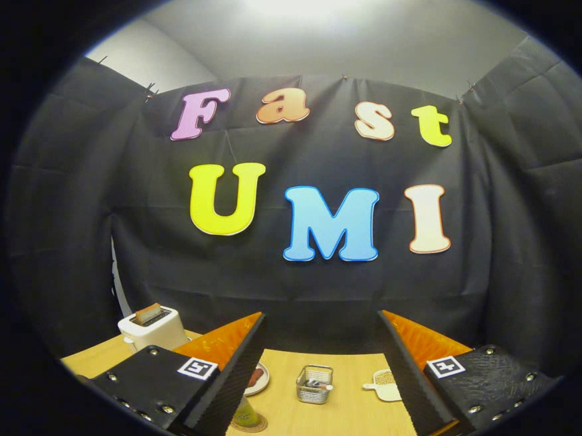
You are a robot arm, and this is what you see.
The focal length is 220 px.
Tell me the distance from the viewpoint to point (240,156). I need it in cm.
83.9

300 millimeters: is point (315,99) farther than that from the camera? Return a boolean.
True

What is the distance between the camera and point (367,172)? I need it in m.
0.760

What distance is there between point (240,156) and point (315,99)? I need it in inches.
17.7

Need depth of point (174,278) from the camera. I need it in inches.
31.2

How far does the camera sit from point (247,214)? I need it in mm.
790

